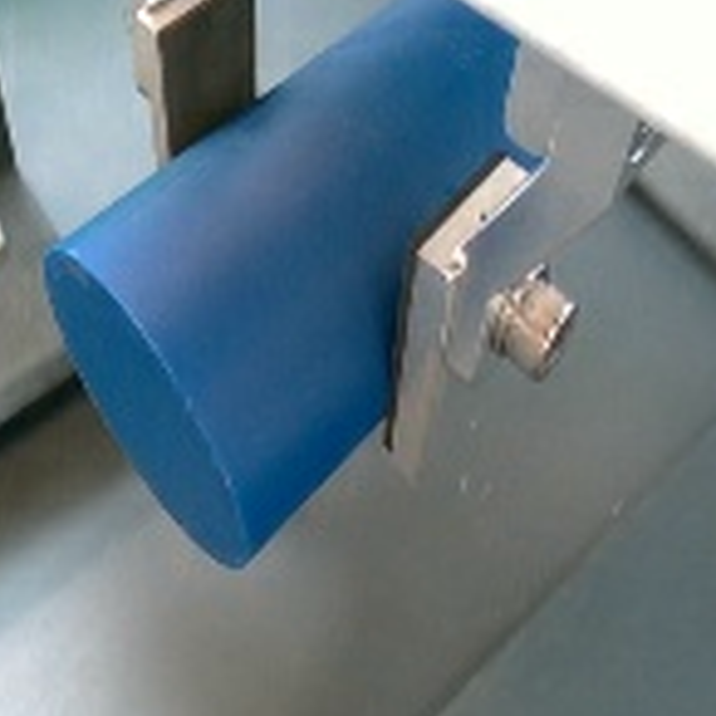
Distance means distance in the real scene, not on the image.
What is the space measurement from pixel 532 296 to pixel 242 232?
4.2cm

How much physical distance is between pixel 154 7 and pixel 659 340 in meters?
0.228

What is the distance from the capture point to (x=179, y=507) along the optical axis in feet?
0.420

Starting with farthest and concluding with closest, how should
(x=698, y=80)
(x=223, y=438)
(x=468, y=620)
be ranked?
(x=468, y=620)
(x=223, y=438)
(x=698, y=80)

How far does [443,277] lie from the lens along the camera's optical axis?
0.343 feet

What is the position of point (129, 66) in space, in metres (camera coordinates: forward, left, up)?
(0.340, 0.101, 0.097)

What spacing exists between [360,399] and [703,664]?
11.6cm

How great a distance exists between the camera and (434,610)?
0.234 m

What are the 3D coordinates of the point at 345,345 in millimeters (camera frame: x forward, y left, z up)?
(118, 2, 1)

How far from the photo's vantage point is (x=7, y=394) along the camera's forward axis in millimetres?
206

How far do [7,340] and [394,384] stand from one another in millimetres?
179

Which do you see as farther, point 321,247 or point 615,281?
point 615,281

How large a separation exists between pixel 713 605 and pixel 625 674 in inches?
1.09

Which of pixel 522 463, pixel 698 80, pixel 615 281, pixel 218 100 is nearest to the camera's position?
pixel 698 80

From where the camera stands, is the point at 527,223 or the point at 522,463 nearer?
the point at 527,223

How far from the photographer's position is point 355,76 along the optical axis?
0.449ft

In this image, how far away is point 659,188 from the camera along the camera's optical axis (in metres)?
0.326

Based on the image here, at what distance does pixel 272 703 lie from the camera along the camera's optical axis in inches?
8.35

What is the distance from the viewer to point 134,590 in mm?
222

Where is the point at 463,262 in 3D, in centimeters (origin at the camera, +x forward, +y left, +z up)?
(10.5, -1.4, 0.9)

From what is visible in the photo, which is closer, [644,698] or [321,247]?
[321,247]

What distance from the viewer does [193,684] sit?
0.211 m
